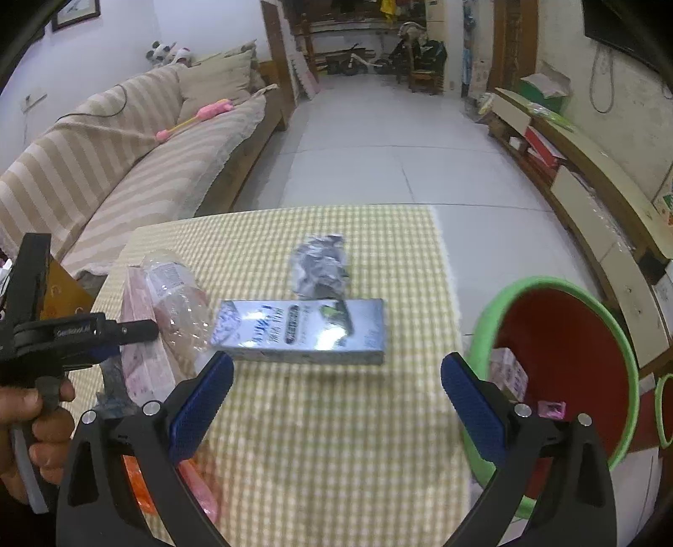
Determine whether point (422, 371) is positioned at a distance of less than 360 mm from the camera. Yes
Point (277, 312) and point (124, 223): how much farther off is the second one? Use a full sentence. The extra depth of point (124, 223) over point (277, 312) is 302 mm.
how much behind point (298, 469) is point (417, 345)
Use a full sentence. The depth of point (417, 345) minus the depth of point (298, 469) comes out to 54 mm.
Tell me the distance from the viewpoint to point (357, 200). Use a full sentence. The range from the camera to point (357, 200) is 1034 mm.
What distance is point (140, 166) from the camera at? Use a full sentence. The distance from the camera to point (140, 166) is 791 mm.
